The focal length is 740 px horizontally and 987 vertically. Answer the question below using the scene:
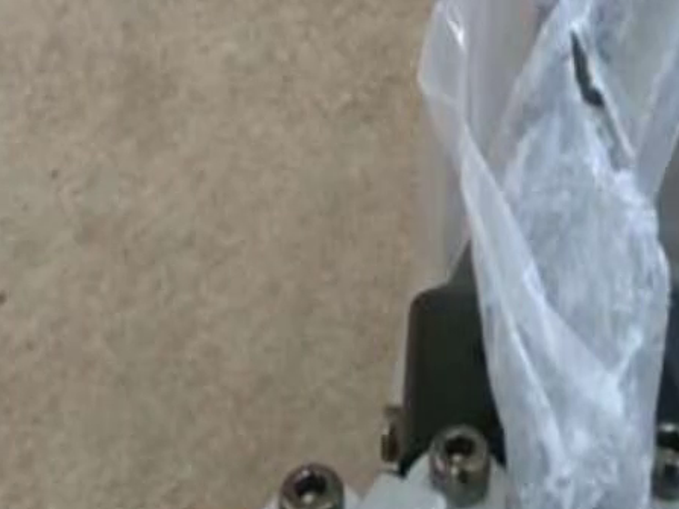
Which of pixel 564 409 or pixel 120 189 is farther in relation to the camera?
pixel 120 189

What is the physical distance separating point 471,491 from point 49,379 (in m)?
0.341

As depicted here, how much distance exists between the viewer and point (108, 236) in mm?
418

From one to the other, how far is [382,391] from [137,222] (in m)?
0.153

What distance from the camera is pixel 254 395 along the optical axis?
0.372m

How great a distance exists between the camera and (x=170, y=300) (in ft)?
1.305

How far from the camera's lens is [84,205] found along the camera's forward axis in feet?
1.402

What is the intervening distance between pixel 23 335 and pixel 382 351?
187 mm

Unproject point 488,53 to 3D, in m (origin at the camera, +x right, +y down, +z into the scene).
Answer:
(0.026, -0.026, 0.126)

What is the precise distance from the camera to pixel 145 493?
366 mm

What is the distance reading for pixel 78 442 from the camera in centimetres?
38.1

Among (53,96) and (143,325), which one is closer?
(143,325)

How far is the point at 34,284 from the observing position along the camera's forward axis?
416 mm

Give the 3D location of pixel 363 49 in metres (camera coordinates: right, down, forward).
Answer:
(0.016, -0.088, 0.429)

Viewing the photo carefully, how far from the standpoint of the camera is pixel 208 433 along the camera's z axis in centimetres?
37.0

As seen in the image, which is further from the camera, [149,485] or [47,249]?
[47,249]

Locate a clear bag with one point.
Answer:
[584,186]

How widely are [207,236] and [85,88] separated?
0.112 metres
